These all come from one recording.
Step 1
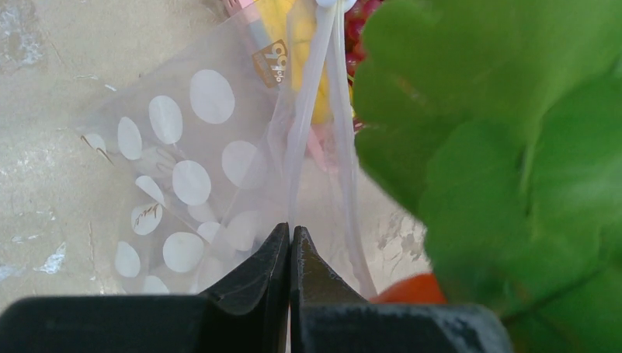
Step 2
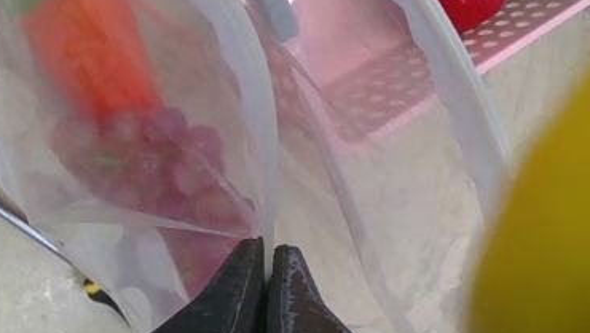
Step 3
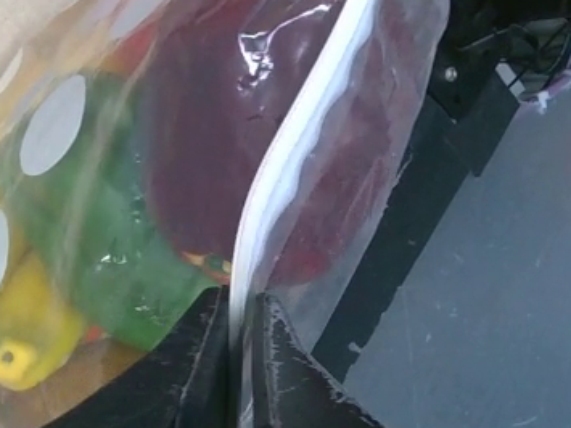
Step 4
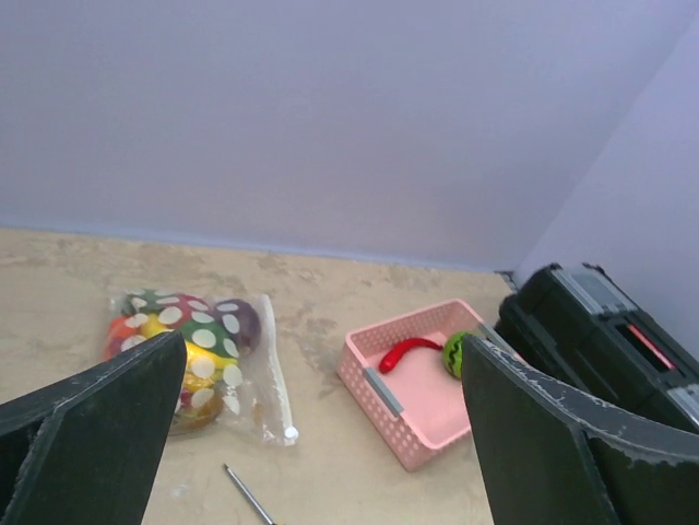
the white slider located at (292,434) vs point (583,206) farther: Point (583,206)
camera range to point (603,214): 1.024 m
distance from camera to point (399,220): 1.009 m
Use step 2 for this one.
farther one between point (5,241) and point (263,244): Point (5,241)
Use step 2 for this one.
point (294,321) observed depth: 0.098 m
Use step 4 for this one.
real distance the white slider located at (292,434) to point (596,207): 0.826 m
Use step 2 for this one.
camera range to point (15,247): 0.335 m
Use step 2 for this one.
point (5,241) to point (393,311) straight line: 0.250 m
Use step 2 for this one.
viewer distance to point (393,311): 0.463 m
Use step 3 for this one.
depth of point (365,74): 0.138 m
